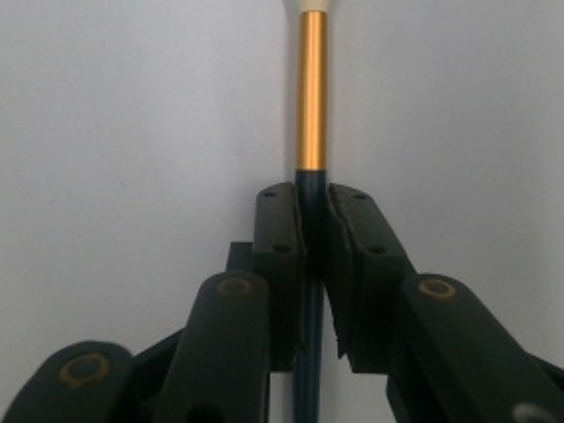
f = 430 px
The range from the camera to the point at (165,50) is 10.2 cm.
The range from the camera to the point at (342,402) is 11.7 cm.
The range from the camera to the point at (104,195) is 10.6 cm.
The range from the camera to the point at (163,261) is 10.9 cm.
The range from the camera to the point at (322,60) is 10.0 cm.
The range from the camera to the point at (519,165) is 10.9 cm.
